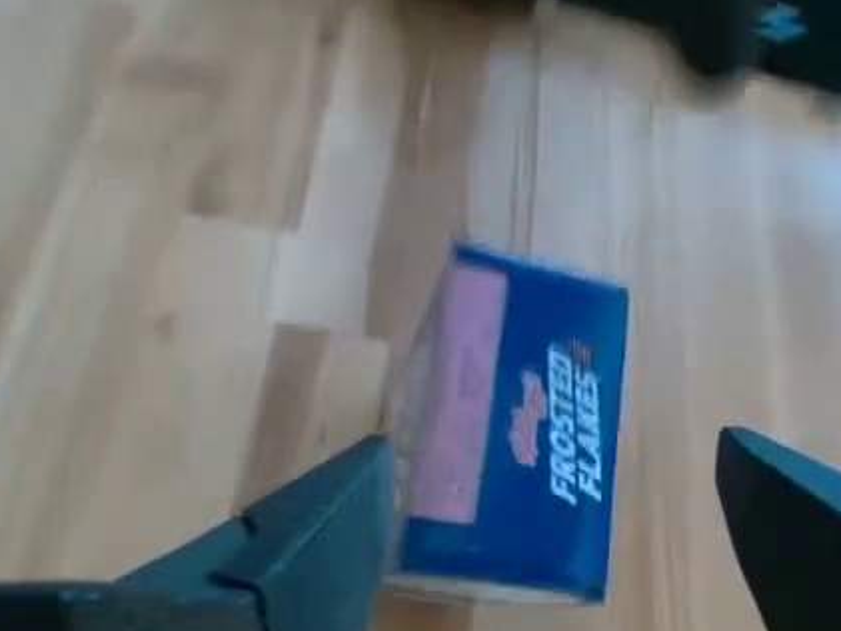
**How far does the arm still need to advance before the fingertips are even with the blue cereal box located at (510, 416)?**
That'd be 2.4 centimetres.

